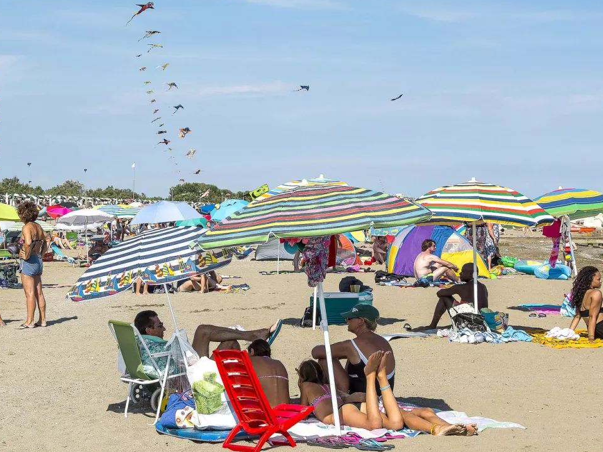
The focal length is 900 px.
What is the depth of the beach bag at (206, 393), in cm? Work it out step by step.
Edges: (208, 372), (208, 414)
Physical size ~ 33.1 cm
Size in pixels = 414 - 372 = 42 px
Depth = focal length * physical size / size in pixels = 900 * 33.1 / 42 = 709.3 cm
